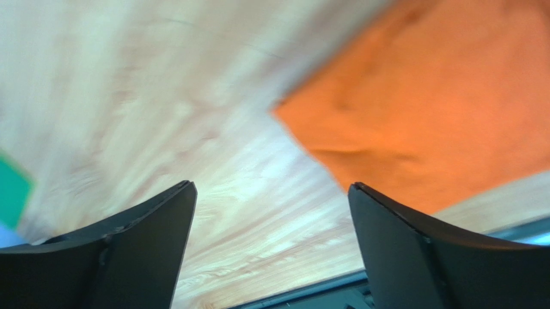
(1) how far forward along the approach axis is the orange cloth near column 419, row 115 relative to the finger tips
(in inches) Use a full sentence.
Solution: The forward distance from the fingertips along the gripper's axis to the orange cloth is 3.6 inches.
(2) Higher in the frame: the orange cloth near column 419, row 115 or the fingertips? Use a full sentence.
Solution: The orange cloth near column 419, row 115 is higher in the frame.
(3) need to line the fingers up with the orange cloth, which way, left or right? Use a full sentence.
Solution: Aligning the TCP with the orange cloth requires a shift to the right.
